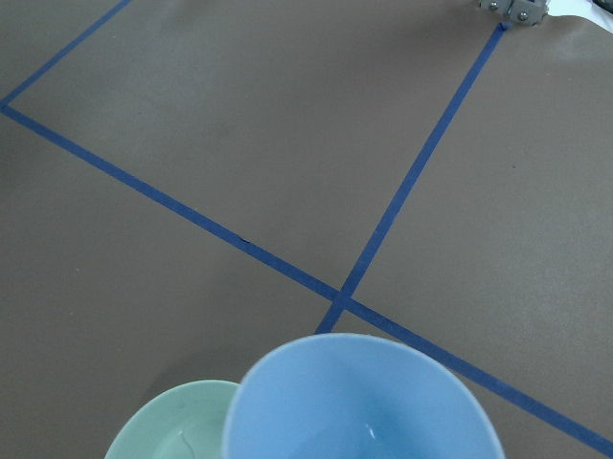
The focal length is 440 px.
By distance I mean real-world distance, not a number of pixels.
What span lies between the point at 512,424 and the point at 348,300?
138mm

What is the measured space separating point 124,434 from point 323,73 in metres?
0.367

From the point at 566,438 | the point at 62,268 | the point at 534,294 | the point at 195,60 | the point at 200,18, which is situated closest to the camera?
the point at 566,438

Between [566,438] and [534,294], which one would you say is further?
[534,294]

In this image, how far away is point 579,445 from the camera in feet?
0.949

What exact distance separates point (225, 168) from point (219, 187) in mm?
21

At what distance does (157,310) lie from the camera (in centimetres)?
34.1

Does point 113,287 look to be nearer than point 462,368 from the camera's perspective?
No

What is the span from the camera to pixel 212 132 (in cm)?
42.4

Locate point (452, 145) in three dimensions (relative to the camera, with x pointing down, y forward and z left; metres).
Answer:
(-0.076, 0.407, -0.134)

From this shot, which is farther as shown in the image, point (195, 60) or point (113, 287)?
point (195, 60)

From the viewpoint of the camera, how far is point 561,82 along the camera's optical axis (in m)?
0.440

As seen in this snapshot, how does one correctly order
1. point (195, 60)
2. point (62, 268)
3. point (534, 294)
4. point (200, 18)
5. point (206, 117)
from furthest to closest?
point (200, 18) → point (195, 60) → point (206, 117) → point (62, 268) → point (534, 294)

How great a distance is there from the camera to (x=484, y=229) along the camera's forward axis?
366mm

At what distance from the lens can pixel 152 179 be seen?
1.313 ft

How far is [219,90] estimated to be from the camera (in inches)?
17.73

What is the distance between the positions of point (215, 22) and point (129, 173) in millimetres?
216

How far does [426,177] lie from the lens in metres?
0.392

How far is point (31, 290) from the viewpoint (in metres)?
0.352

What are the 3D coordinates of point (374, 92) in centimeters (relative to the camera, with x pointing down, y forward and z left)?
(-13.6, 44.2, -6.7)

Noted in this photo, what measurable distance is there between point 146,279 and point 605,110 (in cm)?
44.9

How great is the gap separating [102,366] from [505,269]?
1.032ft

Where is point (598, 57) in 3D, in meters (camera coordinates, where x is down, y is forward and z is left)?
(-0.176, 0.454, -0.302)
